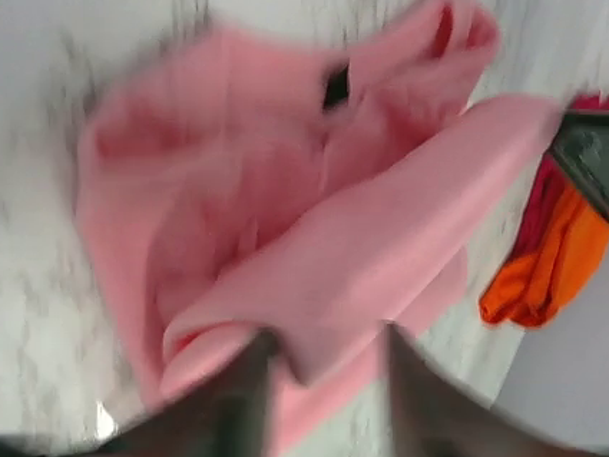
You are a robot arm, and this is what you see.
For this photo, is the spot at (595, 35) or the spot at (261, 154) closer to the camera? the spot at (261, 154)
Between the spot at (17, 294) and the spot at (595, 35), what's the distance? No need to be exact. 52 cm
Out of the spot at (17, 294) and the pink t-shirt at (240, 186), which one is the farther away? the pink t-shirt at (240, 186)
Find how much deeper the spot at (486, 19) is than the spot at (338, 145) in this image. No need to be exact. 6 cm
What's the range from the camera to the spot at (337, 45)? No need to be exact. 24 cm
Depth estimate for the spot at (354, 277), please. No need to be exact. 18 cm
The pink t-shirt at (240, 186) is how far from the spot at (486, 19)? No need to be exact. 18 cm
